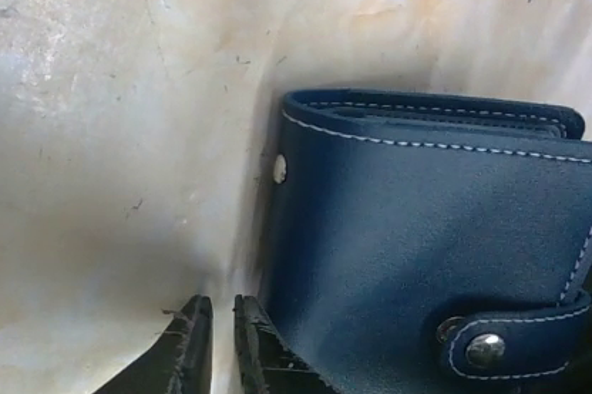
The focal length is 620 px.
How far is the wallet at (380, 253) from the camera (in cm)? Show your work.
Real size ≈ 7.5 cm
Edges: (263, 238), (582, 279)
Apparent size = √((582 - 263)² + (279 - 238)²) = 322 px
Distance from the camera = focal length × real size / apparent size = 620 × 7.5 / 322 = 14.4 cm
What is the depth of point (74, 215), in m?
0.12
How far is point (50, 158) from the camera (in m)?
0.11
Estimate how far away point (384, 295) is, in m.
0.14
